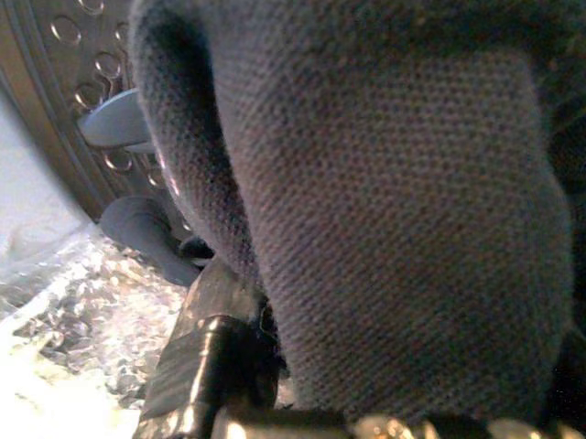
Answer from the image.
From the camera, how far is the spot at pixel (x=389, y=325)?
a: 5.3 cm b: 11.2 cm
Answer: a
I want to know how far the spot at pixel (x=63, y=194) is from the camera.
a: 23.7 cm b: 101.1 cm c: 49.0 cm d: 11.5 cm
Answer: a
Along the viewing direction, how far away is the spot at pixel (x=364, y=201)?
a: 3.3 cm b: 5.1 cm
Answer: b
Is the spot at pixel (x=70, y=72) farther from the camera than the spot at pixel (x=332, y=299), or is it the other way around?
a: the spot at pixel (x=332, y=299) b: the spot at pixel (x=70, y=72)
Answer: b
